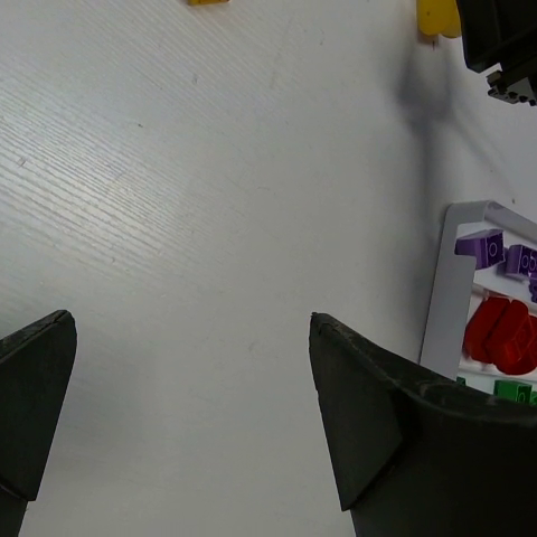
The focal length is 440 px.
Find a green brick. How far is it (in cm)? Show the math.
Pixel: (511, 386)
Opposite edges: (495, 387), (531, 394)
Size in the image = √((531 - 495)² + (394 - 387)²) = 37 px
Actual size ≈ 4.0 cm
Distance = focal length × actual size / size in the image = 440 × 4.0 / 37 = 47.6 cm
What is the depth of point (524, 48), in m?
0.307
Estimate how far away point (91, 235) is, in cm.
26.5
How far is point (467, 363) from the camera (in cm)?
45.4
